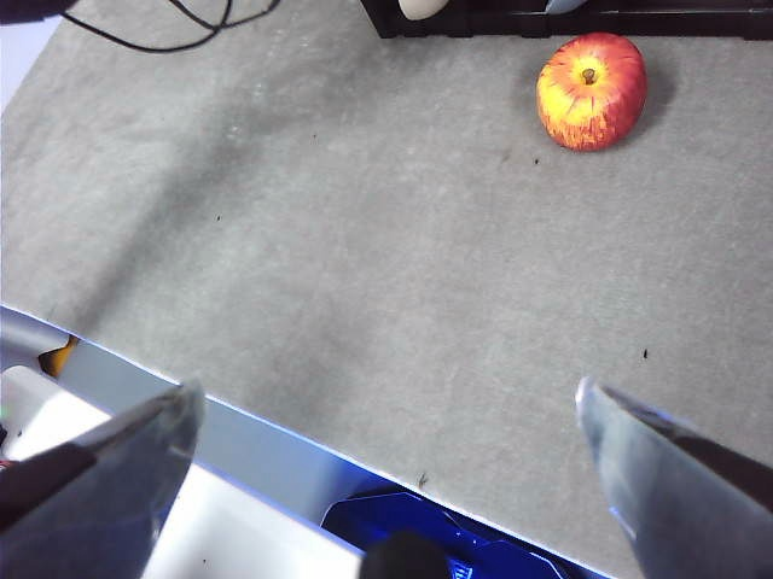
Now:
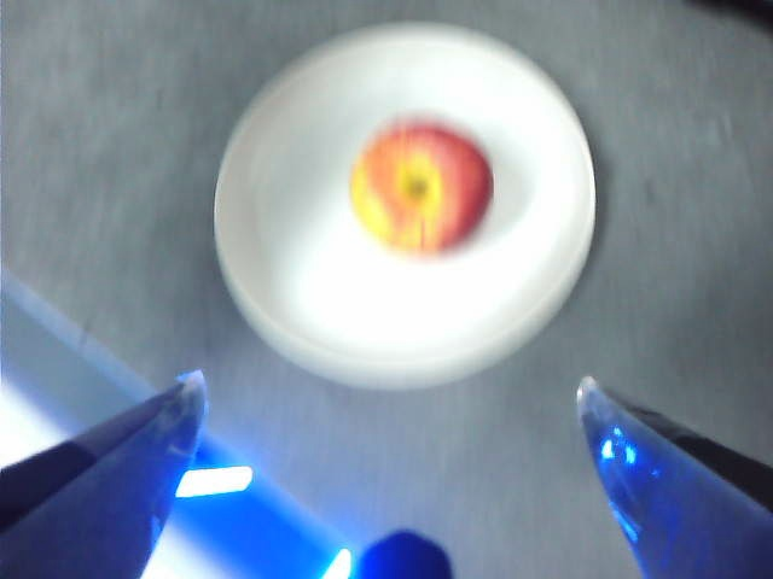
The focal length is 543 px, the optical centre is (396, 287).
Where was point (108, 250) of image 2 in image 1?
[202, 325]
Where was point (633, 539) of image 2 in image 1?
on the gripper
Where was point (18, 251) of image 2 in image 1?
[146, 346]
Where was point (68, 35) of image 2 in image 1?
[158, 208]
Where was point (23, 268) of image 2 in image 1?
[151, 355]
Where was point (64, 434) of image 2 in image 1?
hidden
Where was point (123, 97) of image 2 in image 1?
[197, 231]
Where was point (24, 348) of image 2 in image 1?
hidden
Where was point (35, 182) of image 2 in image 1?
[151, 300]
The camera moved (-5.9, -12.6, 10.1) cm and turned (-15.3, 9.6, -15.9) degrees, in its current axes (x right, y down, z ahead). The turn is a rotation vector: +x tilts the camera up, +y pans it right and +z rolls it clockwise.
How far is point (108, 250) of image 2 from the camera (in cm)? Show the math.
Same point in image 1: (202, 325)
Lens distortion: small
Without the rotation = (202, 325) rotated by (15.3, -9.6, 15.9) degrees = (102, 102)
Parallax in y = 102 - 250 = -148 px
Pixels from centre = 102 - 287 = -185 px
Depth = (focal length * move down - pixels from centre * move ahead) / parallax = (543 * (-12.6) - (-185) * 10.1) / (-148) = (-6841.8 - (-1868.5)) / (-148) = -4973.3 / (-148) = 33.6 cm
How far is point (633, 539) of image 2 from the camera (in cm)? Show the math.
Same point in image 1: it moves with the camera, so can't triangulate
Depth by eye ~ 6.1 cm
